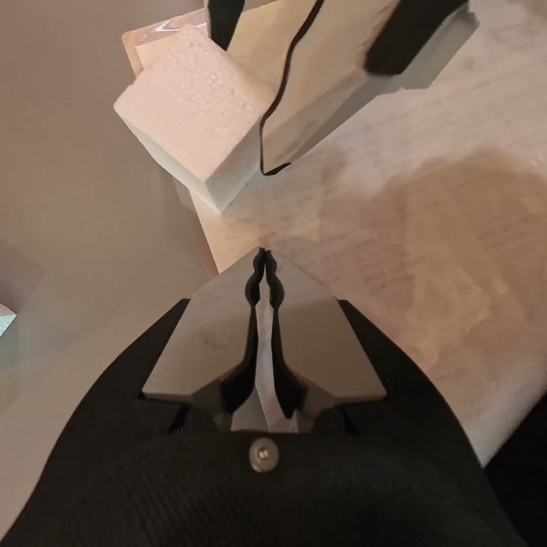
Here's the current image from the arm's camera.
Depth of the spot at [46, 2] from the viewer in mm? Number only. 153
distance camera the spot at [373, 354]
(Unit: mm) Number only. 75
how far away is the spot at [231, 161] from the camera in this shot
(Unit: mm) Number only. 111
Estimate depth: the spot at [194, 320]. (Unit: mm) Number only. 86
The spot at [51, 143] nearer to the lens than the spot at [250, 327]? No.
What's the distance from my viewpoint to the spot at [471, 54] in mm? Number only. 164
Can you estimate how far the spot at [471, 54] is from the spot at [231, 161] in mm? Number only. 175
